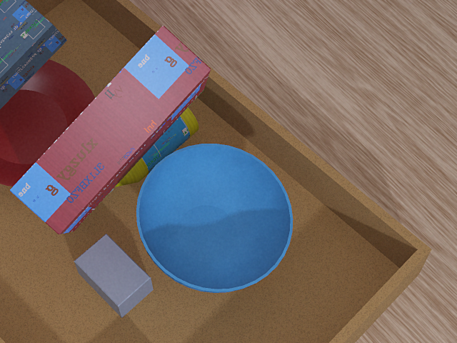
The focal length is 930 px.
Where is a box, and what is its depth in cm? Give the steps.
Position in the image: (113, 133)
Opposite edges: (37, 215), (189, 50)
Size in pixels = √((189 - 37)² + (215 - 50)²) = 224 px
Physical size ≈ 22.2 cm
Distance = focal length · physical size / size in pixels = 930 · 22.2 / 224 = 92.2 cm
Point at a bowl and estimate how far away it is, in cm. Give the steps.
Position in the image: (214, 218)
Opposite edges: (136, 218), (292, 218)
Size in pixels = 292 - 136 = 156 px
Physical size ≈ 16.9 cm
Distance = focal length · physical size / size in pixels = 930 · 16.9 / 156 = 100.7 cm
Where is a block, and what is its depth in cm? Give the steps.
Position in the image: (113, 275)
Opposite edges: (88, 248), (139, 301)
Size in pixels = √((139 - 88)² + (301 - 248)²) = 74 px
Physical size ≈ 8.2 cm
Distance = focal length · physical size / size in pixels = 930 · 8.2 / 74 = 103.1 cm
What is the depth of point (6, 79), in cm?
105.7
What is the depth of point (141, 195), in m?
0.989
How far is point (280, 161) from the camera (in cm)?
112.0
